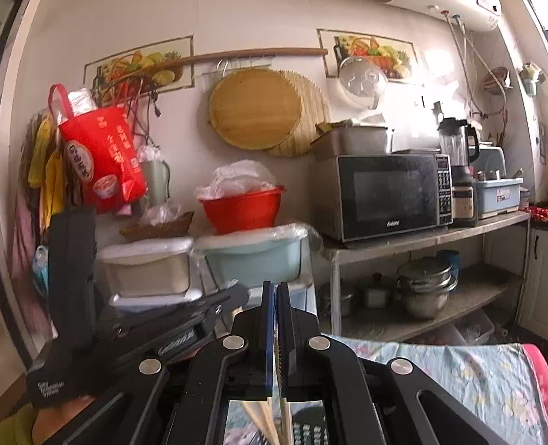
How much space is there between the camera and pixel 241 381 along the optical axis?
0.221 feet

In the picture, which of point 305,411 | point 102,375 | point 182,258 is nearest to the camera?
point 102,375

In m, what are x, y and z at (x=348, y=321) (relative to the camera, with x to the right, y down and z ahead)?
(0.297, 0.397, 0.981)

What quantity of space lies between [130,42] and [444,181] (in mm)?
1512

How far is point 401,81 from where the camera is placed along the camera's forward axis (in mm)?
1110

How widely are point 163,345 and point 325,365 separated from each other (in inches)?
3.59

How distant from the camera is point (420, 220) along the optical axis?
31.81 inches

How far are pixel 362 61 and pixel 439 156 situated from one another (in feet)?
1.98

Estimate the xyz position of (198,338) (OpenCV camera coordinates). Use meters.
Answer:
(-0.043, 0.067, 0.139)

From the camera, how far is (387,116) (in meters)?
1.12

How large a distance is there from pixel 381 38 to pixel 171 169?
1252mm

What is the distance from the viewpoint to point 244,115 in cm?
100.5

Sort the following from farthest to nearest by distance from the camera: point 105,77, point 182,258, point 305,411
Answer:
point 105,77
point 182,258
point 305,411

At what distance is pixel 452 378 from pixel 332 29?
4.740 feet

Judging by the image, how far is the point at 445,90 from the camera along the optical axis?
1143 mm

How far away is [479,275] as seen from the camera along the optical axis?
1.11 m

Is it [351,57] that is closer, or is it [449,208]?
[449,208]

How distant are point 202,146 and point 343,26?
93.9 centimetres

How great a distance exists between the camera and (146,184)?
0.95m

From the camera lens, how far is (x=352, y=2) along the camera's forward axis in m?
1.03

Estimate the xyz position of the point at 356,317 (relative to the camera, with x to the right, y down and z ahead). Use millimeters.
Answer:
(337, 386, 1001)

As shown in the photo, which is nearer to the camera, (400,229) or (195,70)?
(400,229)

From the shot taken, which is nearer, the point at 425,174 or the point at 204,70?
the point at 425,174
